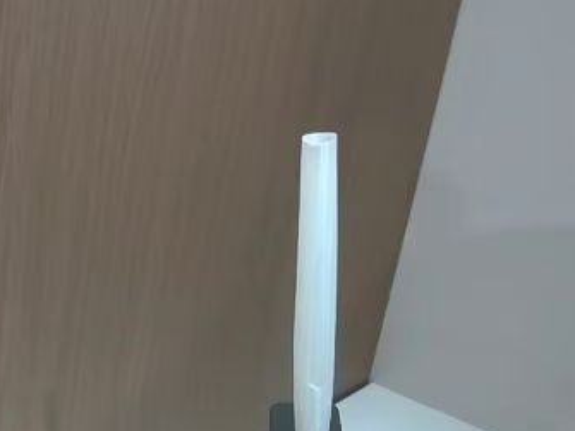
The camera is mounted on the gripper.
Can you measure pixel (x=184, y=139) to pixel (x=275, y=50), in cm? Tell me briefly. Taking depth into account, pixel (x=184, y=139) and pixel (x=275, y=50) are 10.5 centimetres apart.
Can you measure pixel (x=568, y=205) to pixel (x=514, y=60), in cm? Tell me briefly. Taking depth into account, pixel (x=568, y=205) and pixel (x=514, y=60) are 16.0 centimetres apart.
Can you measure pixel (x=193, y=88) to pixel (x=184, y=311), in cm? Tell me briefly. Taking depth into account, pixel (x=193, y=88) and pixel (x=184, y=311) are 15.8 centimetres apart.
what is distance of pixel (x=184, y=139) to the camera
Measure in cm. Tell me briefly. Seen from the camera, pixel (x=184, y=139) lies at a depth of 43.4 centimetres.
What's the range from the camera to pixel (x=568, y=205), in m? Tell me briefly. From where the picture was taken, pixel (x=568, y=205) is about 0.702 metres away.
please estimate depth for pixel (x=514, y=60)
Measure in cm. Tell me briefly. The distance from the camera to pixel (x=514, y=60) is 72.0 centimetres.
